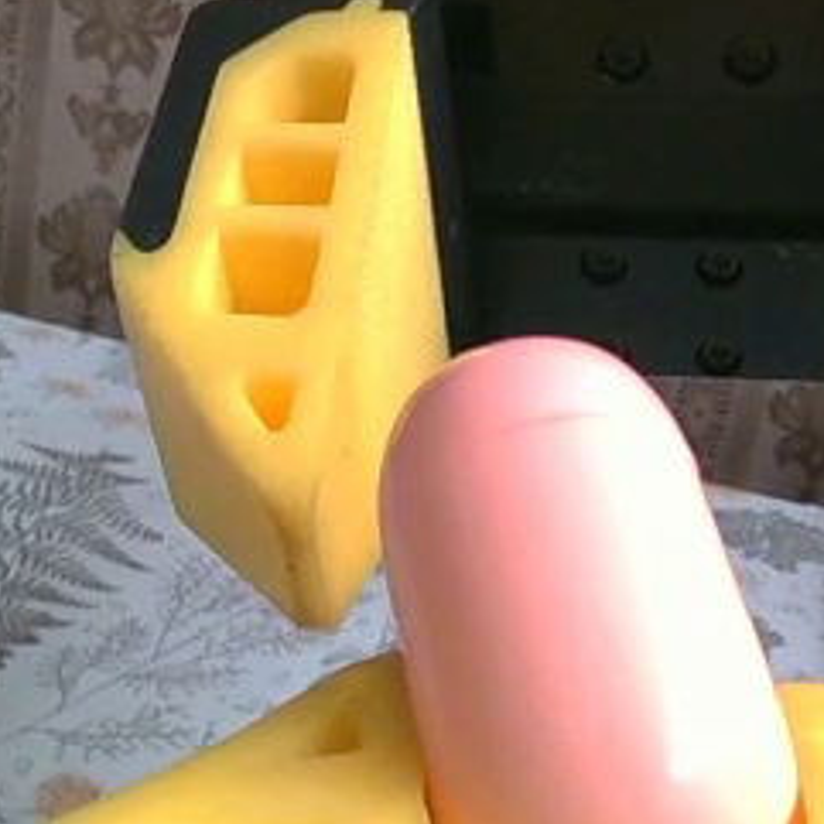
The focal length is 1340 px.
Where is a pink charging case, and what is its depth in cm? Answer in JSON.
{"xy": [582, 630], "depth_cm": 7.2}
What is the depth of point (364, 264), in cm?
12.7
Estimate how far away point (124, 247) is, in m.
0.130
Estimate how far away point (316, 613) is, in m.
0.115
